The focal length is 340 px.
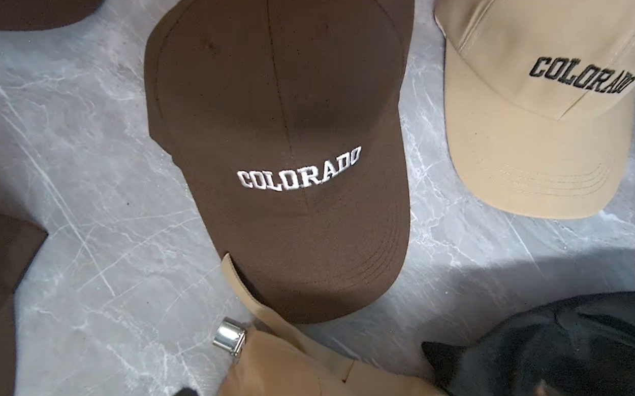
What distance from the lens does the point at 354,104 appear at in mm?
191

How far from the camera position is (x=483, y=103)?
0.264 m

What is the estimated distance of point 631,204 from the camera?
0.275 metres

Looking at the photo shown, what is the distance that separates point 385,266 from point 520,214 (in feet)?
0.393

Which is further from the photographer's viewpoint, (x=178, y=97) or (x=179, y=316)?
(x=179, y=316)

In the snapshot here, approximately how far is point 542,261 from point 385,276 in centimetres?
14.9

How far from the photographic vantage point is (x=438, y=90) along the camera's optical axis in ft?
0.915

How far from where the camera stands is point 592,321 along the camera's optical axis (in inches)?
8.98

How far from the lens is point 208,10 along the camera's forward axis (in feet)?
0.614

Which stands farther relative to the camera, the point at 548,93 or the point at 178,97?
the point at 548,93

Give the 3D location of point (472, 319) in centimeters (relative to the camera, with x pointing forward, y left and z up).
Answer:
(27.6, -13.4, -9.9)

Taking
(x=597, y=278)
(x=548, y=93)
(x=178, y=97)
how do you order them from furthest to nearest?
1. (x=597, y=278)
2. (x=548, y=93)
3. (x=178, y=97)

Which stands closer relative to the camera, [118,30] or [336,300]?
[336,300]

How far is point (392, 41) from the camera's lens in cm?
18.8

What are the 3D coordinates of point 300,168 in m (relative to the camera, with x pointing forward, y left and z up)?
(0.198, 0.008, 0.015)

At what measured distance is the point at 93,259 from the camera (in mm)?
280

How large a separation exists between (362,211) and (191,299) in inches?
5.78

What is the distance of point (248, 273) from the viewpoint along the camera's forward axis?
0.859 ft

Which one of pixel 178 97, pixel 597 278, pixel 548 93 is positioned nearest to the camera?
pixel 178 97

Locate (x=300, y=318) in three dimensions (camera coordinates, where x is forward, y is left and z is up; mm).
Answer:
(251, 11, -83)

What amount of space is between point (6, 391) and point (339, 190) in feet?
0.906

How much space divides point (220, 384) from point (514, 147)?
0.966 ft

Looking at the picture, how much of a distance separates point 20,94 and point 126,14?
3.61 inches
